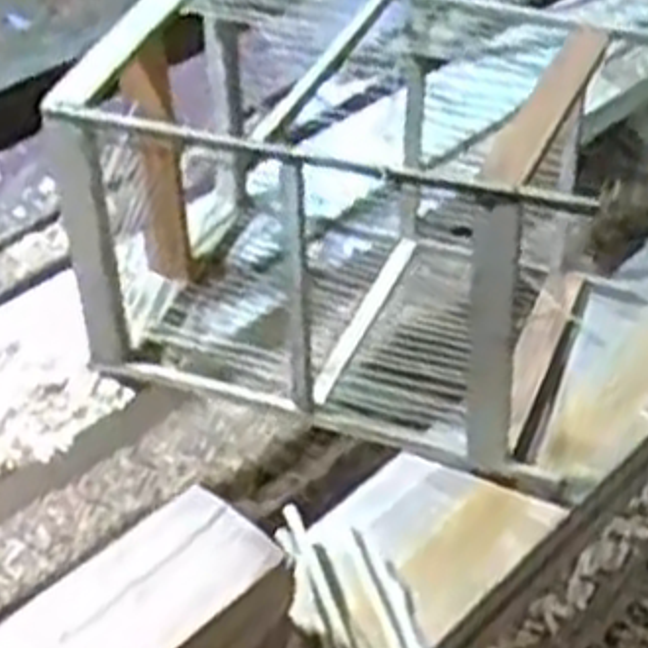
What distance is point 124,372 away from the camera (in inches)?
39.84

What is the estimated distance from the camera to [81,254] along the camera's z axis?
0.94m

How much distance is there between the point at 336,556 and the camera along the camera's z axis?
88.6cm

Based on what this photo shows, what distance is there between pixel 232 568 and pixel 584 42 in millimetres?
370

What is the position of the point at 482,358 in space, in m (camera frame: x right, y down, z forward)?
(0.099, 0.022, 0.879)

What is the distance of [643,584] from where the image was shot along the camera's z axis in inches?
53.70

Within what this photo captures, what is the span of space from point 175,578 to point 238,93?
473 millimetres

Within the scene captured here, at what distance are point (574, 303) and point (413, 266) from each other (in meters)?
0.13

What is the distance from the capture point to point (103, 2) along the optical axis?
2265 mm

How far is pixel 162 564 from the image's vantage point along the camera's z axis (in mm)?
709

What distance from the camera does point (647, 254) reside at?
43.83 inches

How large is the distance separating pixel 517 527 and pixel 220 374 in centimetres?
23.3

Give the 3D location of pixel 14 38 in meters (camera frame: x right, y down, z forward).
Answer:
(-0.470, -0.433, 2.183)

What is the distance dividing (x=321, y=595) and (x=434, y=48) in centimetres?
38.7

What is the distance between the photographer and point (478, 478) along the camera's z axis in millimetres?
934

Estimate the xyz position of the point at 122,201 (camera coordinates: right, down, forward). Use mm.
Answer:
(-147, -89, 1041)

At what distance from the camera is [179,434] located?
160.3 centimetres
